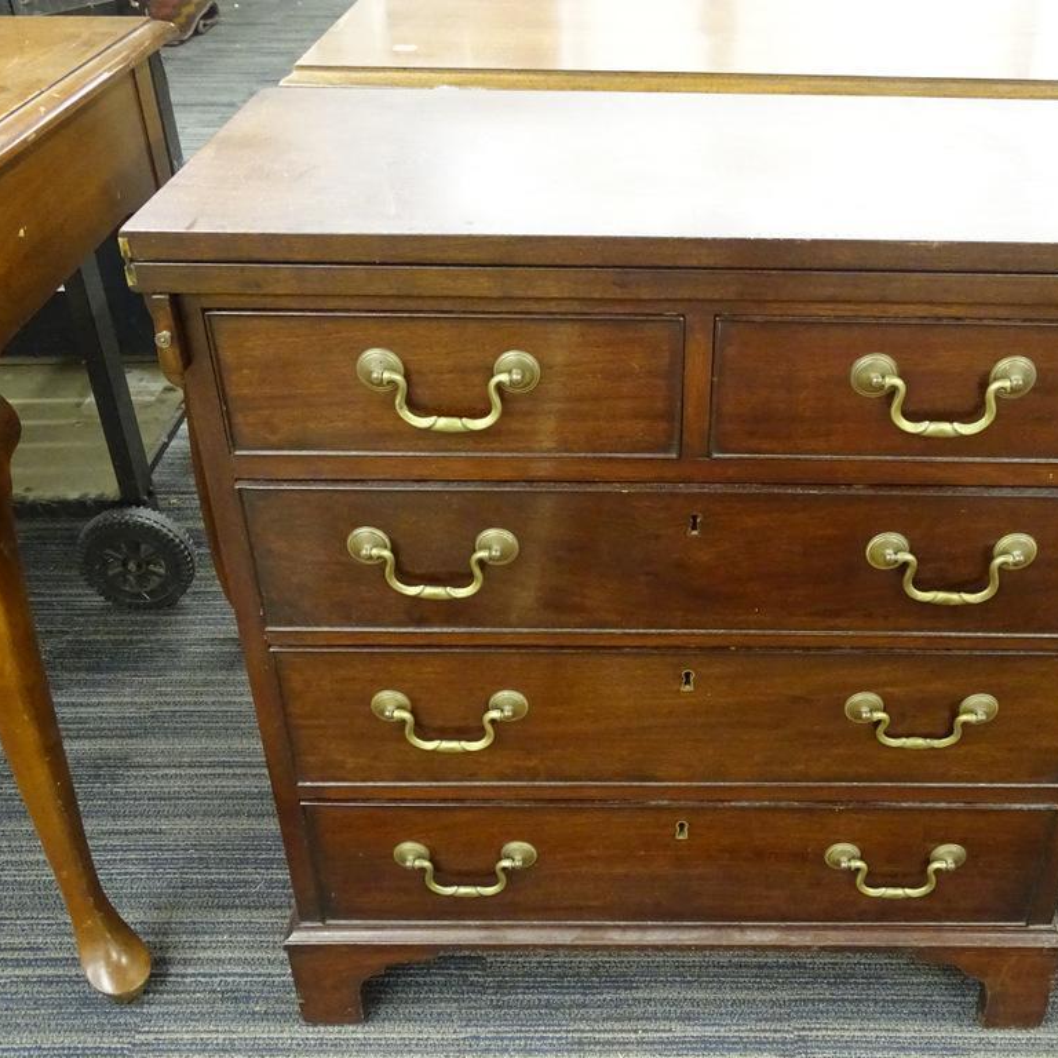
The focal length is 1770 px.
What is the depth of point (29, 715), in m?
1.393
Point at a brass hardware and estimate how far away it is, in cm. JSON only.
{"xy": [397, 379], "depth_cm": 118.9}
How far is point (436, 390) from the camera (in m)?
1.208
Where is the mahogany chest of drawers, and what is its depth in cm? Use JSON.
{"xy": [682, 504], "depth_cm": 126.1}
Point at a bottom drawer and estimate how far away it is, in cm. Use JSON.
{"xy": [672, 861], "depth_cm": 147.0}
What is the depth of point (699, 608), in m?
1.315
